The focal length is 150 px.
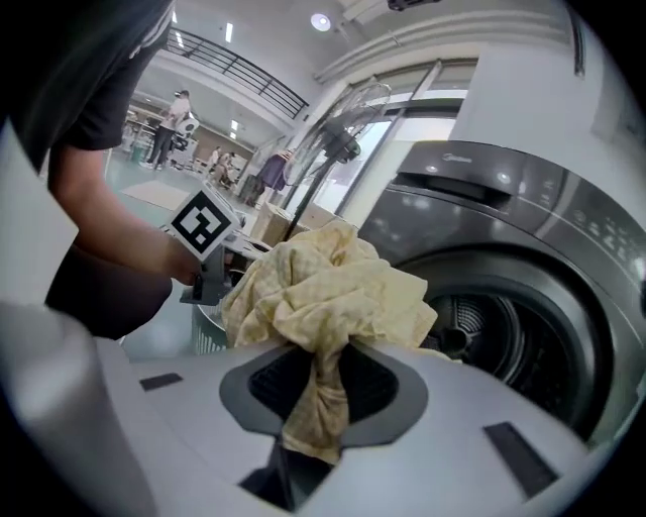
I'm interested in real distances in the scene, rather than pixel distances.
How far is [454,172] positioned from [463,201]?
5.6 cm

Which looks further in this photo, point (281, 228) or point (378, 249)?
point (281, 228)

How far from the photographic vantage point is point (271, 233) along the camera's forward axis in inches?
41.04

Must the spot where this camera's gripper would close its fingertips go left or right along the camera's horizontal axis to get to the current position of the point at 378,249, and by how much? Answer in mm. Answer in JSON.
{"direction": "right", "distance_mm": 91}

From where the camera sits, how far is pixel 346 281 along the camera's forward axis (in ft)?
0.323

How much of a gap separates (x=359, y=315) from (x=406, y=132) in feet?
7.798

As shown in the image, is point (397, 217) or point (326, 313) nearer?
point (326, 313)

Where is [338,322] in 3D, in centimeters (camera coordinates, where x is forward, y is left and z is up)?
(8.6, -0.8, -3.9)

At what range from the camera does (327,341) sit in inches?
3.38

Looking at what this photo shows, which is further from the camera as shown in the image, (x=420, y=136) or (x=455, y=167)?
(x=420, y=136)

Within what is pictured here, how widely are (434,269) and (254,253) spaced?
245 millimetres

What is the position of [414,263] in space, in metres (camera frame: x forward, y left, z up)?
(0.196, -0.124, -0.008)

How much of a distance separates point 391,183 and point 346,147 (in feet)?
2.156

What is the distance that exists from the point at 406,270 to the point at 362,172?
1.948 m

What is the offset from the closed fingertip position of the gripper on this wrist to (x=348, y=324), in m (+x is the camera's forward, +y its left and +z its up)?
(-0.018, -0.021, 0.012)

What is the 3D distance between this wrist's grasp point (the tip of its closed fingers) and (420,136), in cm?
222.9

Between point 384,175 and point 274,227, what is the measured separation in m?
1.383

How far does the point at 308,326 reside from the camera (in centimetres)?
8.6

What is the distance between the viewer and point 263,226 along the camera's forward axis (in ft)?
3.494

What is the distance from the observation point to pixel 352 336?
3.48 inches

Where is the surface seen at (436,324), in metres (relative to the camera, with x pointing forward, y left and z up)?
(0.491, -0.434, -0.263)

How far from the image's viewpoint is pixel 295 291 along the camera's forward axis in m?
0.095

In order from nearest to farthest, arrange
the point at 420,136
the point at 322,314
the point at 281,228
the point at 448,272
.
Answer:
the point at 322,314 < the point at 448,272 < the point at 281,228 < the point at 420,136

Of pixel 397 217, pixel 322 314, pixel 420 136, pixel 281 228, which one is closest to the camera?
pixel 322 314

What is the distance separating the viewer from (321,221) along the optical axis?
1.277 m

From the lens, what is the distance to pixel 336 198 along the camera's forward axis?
200.7 centimetres
